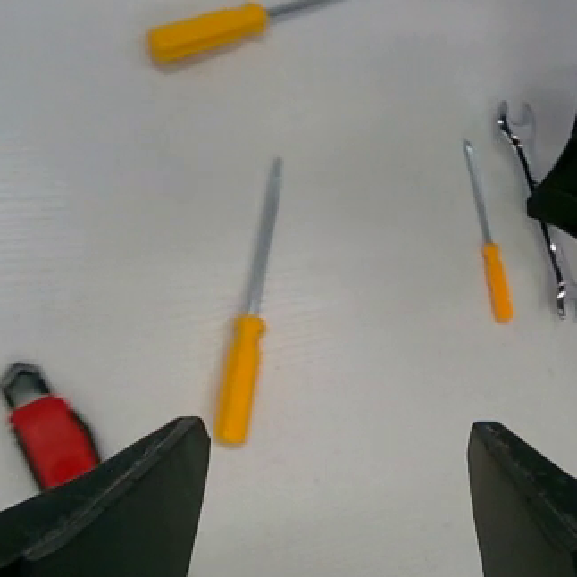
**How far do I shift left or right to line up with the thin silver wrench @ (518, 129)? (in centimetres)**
10.9 centimetres right, roughly.

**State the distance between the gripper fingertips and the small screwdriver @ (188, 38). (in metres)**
Close to 0.287 metres.

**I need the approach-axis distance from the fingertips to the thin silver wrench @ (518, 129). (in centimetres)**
Approx. 33.3 centimetres.

